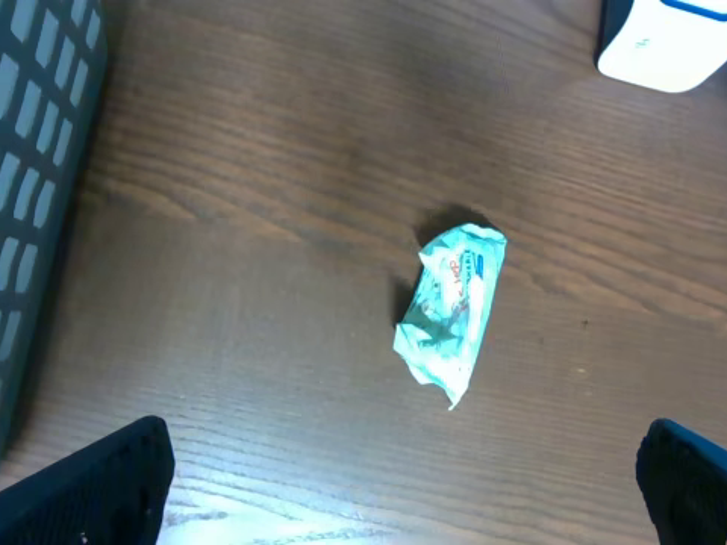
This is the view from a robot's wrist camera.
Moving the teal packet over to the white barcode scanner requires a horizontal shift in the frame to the right.
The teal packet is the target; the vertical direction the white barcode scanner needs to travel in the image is down.
